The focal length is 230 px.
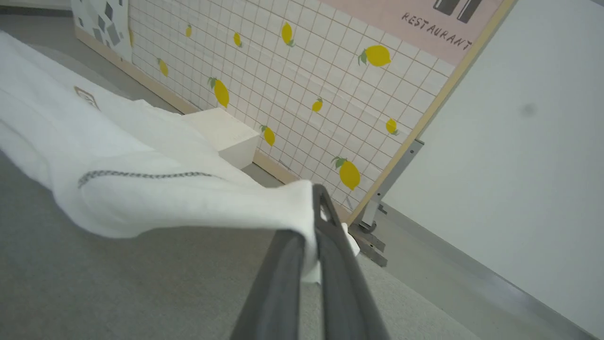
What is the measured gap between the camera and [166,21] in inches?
36.09

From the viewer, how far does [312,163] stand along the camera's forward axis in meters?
0.849

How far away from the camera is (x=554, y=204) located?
2.270 feet

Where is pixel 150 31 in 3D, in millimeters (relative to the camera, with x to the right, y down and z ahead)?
(-653, -596, 984)

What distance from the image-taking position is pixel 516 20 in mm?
582

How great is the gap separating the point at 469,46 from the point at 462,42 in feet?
0.062

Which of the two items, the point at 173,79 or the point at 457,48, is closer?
the point at 457,48

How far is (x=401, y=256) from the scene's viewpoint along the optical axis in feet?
2.871

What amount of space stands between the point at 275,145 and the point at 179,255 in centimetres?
69.5

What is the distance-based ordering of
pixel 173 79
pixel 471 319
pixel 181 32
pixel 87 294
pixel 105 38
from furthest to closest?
pixel 105 38, pixel 173 79, pixel 181 32, pixel 471 319, pixel 87 294

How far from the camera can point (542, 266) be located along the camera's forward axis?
2.528ft

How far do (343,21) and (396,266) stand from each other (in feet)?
2.657

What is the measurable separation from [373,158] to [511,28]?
1.650 feet

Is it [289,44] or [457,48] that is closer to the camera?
[457,48]

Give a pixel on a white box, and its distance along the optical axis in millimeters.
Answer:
(222, 134), 819 millimeters

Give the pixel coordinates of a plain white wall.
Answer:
(519,141)

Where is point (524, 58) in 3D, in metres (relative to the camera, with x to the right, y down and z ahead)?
(0.607, -0.302, 0.605)

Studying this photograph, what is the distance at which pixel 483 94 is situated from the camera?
2.223 ft

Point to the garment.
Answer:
[141,151]

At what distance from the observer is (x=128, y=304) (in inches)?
7.12
